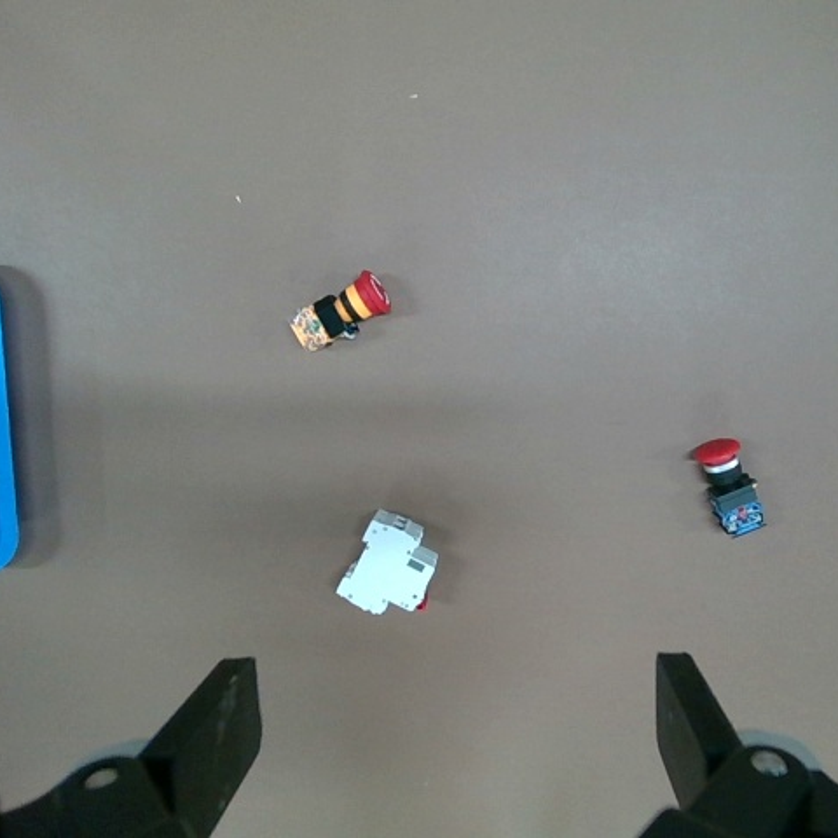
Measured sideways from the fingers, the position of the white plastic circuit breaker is 2.9 inches left.
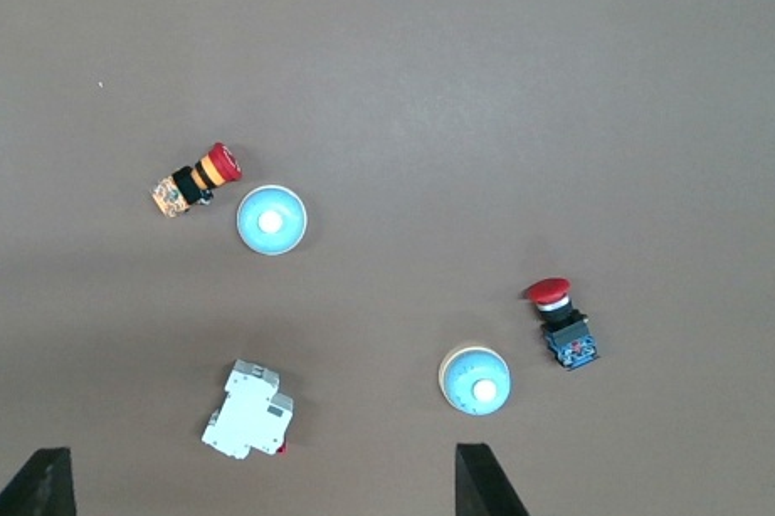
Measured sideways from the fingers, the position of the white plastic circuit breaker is 1.3 inches left.
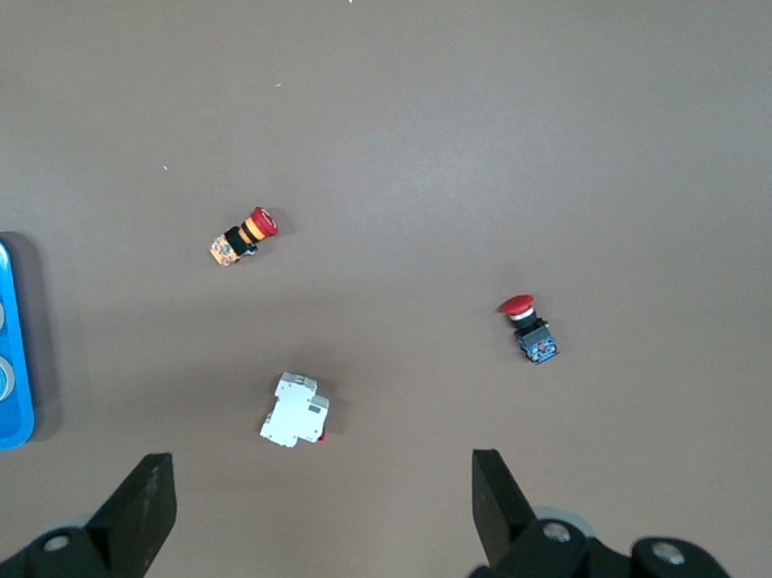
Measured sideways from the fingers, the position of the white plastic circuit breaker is 2.1 inches left.
